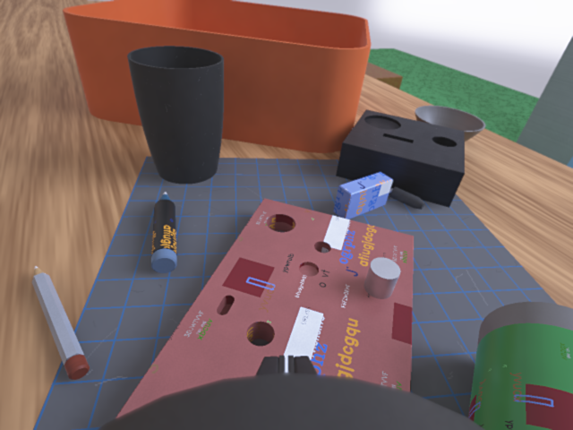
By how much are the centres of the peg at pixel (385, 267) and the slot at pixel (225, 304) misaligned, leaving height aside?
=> ~3.7 in
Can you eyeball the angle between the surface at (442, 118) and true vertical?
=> ~35 deg
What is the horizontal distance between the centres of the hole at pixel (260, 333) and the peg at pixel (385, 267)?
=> ~3.2 in
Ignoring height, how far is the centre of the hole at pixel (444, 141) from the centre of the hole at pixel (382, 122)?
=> ~2.7 in
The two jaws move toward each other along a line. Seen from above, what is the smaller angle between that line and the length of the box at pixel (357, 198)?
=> ~34 deg
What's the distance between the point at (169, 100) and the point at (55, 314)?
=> ~6.6 in
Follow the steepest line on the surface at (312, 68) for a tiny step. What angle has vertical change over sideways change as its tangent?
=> ~90 deg
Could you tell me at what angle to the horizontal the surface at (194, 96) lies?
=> ~89 deg
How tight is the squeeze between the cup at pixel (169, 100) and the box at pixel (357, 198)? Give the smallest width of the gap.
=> ~4.6 in
